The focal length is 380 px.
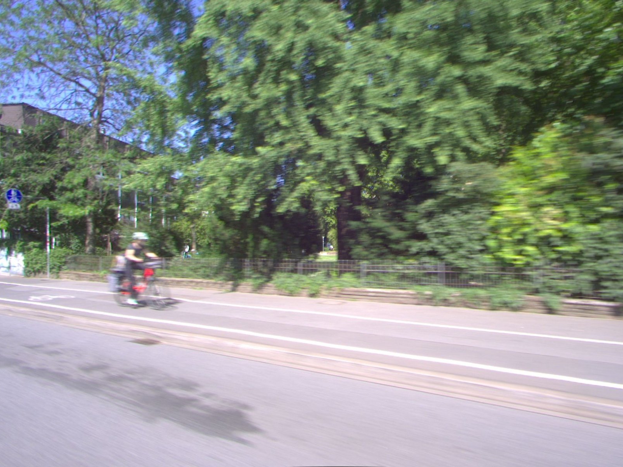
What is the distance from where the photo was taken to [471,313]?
7.84 m

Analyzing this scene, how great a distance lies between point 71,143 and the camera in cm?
1781

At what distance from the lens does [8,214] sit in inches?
729

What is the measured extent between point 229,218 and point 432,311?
25.3 feet

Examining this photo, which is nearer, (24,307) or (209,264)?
(24,307)

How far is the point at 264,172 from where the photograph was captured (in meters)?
9.45

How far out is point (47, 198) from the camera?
18655 mm

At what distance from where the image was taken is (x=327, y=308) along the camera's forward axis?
872 cm

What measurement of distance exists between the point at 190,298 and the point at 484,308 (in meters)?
7.54

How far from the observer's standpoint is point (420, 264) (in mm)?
9651

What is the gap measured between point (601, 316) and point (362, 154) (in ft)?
20.0

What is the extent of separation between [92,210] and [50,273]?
324cm

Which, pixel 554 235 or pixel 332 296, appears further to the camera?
pixel 332 296

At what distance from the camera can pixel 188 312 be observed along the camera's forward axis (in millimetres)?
8397

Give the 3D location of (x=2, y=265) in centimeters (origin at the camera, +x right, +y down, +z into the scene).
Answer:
(-1612, 162, 2110)

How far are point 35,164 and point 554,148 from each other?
21306 mm

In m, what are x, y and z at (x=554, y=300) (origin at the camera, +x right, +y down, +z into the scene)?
(4.88, 1.30, 7.36)

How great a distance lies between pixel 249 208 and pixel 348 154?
432cm

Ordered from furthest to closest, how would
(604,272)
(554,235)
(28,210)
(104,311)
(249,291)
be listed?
(28,210) → (249,291) → (104,311) → (554,235) → (604,272)

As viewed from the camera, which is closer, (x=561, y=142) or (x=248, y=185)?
(x=561, y=142)

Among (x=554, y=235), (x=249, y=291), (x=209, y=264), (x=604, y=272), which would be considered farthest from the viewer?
(x=209, y=264)

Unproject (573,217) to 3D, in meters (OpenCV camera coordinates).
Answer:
(5.25, -0.31, 7.34)

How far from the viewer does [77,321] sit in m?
8.17
